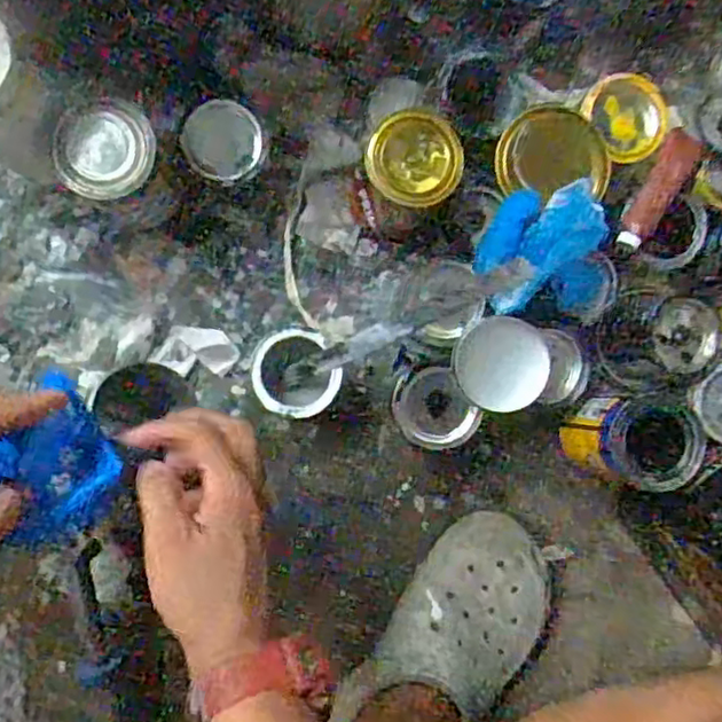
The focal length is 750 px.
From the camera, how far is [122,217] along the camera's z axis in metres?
0.678

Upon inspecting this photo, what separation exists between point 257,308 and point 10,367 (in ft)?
0.732

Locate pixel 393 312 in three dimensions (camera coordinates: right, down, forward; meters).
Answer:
(0.030, -0.045, 0.692)

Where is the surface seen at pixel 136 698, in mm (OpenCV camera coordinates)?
(-115, 174, 389)

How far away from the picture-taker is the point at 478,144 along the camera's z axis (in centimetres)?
67.4

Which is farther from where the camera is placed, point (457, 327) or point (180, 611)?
point (457, 327)

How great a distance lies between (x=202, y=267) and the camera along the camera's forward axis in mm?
684

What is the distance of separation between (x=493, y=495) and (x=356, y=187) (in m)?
0.305

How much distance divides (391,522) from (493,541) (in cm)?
9.0

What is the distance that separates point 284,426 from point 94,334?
18.9 centimetres

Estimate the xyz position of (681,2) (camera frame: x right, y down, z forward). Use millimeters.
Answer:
(288, -321, 677)

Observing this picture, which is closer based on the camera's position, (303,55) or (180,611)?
(180,611)

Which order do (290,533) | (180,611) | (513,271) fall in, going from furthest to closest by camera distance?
1. (290,533)
2. (513,271)
3. (180,611)

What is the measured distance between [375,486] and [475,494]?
0.089 metres

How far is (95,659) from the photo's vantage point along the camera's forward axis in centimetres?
39.2

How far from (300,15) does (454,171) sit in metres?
0.224

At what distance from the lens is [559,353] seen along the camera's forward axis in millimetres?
643

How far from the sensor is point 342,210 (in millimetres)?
696

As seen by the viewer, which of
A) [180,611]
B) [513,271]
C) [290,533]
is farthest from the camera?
[290,533]

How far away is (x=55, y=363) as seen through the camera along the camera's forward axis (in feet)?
2.204

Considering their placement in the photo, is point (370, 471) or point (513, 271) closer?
point (513, 271)

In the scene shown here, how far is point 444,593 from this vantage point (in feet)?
2.140

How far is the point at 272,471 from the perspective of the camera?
2.217 feet
